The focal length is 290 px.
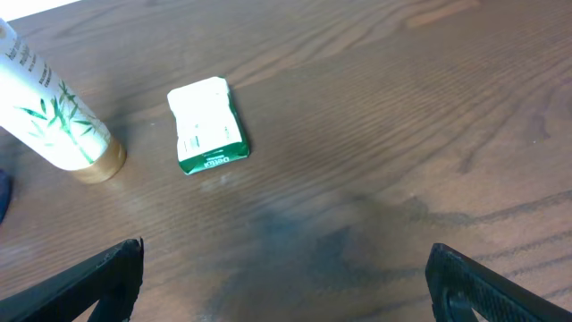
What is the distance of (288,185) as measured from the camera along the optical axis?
23.3 centimetres

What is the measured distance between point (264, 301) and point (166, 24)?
1.262ft

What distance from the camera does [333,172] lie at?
0.235 metres

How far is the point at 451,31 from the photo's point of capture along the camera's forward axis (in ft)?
1.043

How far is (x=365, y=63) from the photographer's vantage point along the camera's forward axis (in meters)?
0.306

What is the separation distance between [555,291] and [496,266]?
0.099ft

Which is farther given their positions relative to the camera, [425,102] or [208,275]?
[425,102]

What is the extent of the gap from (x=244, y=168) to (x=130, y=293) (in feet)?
0.533

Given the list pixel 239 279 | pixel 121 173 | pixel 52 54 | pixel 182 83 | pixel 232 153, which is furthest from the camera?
pixel 52 54

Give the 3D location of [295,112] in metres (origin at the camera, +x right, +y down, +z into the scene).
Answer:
(0.011, -0.045, 0.277)

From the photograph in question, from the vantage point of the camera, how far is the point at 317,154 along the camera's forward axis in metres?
0.247

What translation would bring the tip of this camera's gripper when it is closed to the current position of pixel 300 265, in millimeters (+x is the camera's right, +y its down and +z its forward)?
(12, 37, 102)

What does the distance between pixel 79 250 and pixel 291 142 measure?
18.9cm

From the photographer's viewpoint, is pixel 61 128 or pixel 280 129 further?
pixel 280 129

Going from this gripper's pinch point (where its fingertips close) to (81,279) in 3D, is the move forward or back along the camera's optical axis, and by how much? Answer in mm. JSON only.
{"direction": "back", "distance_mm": 26}

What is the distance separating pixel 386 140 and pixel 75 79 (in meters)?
0.369

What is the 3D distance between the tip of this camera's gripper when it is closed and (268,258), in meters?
0.113

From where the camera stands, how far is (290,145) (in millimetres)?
255

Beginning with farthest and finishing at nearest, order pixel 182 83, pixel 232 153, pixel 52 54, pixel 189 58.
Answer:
1. pixel 52 54
2. pixel 189 58
3. pixel 182 83
4. pixel 232 153

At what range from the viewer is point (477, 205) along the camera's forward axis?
0.673 ft

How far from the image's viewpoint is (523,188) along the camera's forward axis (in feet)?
0.683

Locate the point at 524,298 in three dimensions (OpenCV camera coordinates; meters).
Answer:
(0.051, 0.029, 0.061)

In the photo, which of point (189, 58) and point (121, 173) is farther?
point (189, 58)

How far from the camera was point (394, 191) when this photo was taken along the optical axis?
0.219 m

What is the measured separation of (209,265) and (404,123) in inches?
7.75

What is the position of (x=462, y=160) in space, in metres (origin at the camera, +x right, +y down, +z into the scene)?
(0.141, 0.001, 0.227)

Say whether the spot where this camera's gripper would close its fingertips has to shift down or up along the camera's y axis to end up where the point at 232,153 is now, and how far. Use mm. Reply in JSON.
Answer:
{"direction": "up", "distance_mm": 40}
